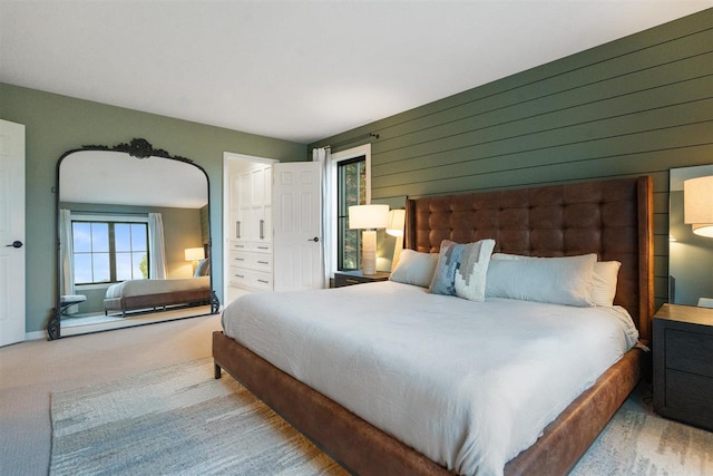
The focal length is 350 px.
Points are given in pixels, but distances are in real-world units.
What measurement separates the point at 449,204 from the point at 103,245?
3864 mm

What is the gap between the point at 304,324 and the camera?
1840 millimetres

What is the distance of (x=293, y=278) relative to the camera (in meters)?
5.19

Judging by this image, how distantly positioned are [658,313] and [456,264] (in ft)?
3.93

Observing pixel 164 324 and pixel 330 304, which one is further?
pixel 164 324

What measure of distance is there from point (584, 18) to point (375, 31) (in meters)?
1.40

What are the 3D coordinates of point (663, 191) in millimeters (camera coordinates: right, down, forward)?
(2114, -322, 2434)

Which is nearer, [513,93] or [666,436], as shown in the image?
[666,436]

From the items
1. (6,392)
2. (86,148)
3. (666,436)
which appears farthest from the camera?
(86,148)

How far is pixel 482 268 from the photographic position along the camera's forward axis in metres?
2.54

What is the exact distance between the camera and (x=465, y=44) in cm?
268

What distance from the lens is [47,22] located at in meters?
2.42

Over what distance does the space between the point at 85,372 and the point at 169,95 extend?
8.88ft

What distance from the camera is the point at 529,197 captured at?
115 inches

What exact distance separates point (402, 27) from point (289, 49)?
2.95 feet

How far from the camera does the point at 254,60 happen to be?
2941mm

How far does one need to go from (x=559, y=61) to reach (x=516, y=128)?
1.93ft

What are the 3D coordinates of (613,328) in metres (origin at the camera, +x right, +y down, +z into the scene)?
(1.42, 0.50, 1.95)

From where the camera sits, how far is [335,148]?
514cm

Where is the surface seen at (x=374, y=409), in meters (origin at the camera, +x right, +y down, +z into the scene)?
(0.07, 0.65, 1.33)

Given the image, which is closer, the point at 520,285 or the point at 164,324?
the point at 520,285

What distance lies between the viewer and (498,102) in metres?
3.29

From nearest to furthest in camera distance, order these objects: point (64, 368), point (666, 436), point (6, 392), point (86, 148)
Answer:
point (666, 436) → point (6, 392) → point (64, 368) → point (86, 148)
